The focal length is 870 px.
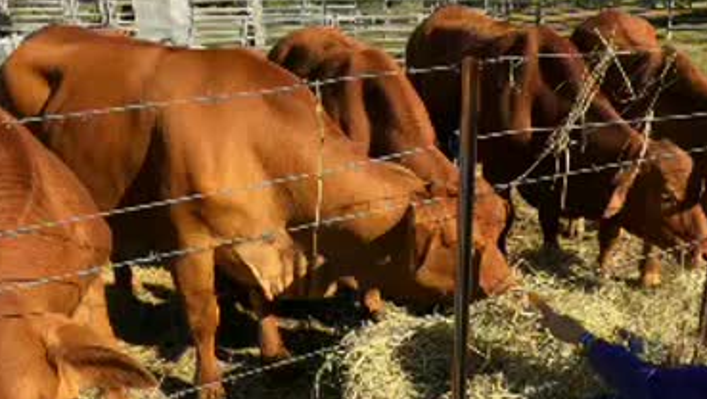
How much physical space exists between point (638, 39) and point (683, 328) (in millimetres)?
4584

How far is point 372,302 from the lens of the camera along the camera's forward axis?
5369 millimetres

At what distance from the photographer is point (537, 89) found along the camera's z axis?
652 cm

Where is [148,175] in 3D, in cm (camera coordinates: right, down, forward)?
(-119, -14, 524)

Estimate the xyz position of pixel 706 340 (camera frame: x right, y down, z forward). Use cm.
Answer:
(160, 64, 380)

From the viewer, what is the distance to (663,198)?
5.46m

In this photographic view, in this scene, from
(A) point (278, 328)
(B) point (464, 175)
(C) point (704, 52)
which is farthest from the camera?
(C) point (704, 52)

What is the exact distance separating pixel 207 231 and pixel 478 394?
1975 mm

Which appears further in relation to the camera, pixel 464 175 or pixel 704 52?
pixel 704 52

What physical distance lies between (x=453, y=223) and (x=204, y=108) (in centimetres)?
154

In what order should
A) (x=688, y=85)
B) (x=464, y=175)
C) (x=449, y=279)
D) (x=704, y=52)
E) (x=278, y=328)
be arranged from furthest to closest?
(x=704, y=52) > (x=688, y=85) > (x=278, y=328) > (x=449, y=279) > (x=464, y=175)

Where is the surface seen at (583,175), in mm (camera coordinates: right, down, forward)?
(1655, -174, 6142)

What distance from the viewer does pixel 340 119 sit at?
19.7 feet

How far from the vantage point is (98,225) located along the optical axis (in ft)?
14.5

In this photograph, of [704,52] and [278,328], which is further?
[704,52]

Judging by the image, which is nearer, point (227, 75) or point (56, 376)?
point (56, 376)

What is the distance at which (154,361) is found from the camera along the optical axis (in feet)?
17.9

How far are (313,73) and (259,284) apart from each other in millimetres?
2498

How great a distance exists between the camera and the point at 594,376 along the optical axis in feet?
12.0

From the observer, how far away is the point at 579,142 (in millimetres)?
6060

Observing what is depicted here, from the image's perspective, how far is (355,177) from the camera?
4664mm

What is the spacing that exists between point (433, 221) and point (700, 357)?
1.46m

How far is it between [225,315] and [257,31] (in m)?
15.8
